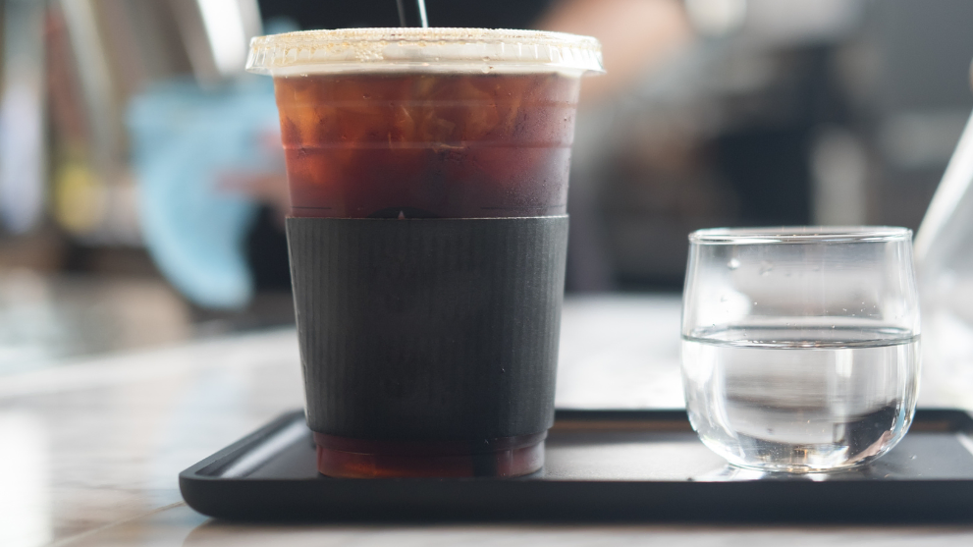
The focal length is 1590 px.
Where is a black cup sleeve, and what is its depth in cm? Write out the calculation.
Pixel: (428, 324)
Edge pixels: (296, 322), (558, 327)
Span in the image = sqrt((558 - 296)**2 + (327 - 322)**2) = 262 px
Physical span ~ 7.5 cm
Depth = focal length * physical span / span in the image = 1590 * 7.5 / 262 = 45.5 cm
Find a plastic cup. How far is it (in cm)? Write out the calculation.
Pixel: (424, 170)
Edge pixels: (417, 474), (428, 28)
Span in the image = sqrt((428 - 417)**2 + (474 - 28)**2) = 446 px
Physical span ~ 12.8 cm
Depth = focal length * physical span / span in the image = 1590 * 12.8 / 446 = 45.6 cm
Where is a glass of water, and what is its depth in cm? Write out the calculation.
Pixel: (800, 345)
Edge pixels: (788, 471), (812, 229)
Span in the image = sqrt((812 - 788)**2 + (471 - 229)**2) = 243 px
Physical span ~ 6.9 cm
Depth = focal length * physical span / span in the image = 1590 * 6.9 / 243 = 45.1 cm
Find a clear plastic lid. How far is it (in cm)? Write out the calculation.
Pixel: (422, 53)
Edge pixels: (248, 57), (599, 53)
Span in the image = sqrt((599 - 248)**2 + (57 - 53)**2) = 351 px
Physical span ~ 10.0 cm
Depth = focal length * physical span / span in the image = 1590 * 10.0 / 351 = 45.3 cm
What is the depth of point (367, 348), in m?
0.456
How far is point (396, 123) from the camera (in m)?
0.456
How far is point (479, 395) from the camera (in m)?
0.456
